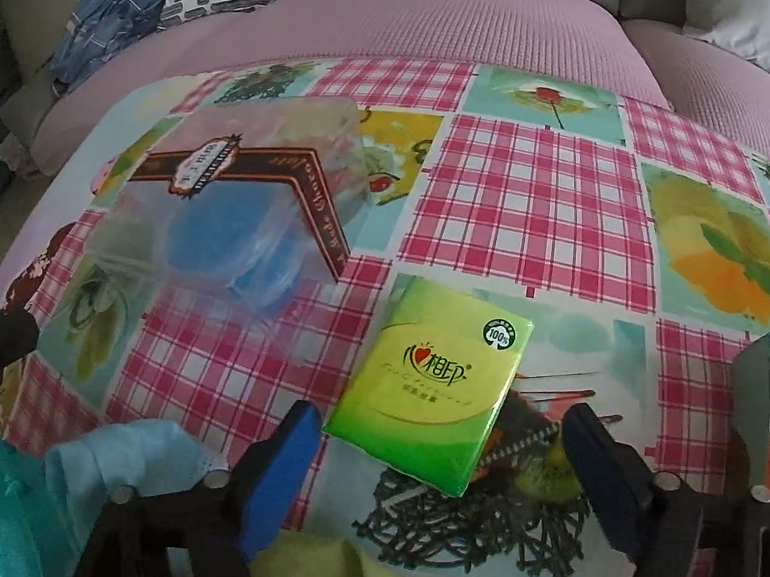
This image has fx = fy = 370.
Euclidean distance the blue soft ball at <236, 243> to the checked tablecloth at <539, 196> ... 14.6 cm.
the green tissue pack at <432, 386>_width ... 4.6 cm.
the pink-covered sofa at <432, 23> vs the blue soft ball at <236, 243> closest ... The blue soft ball.
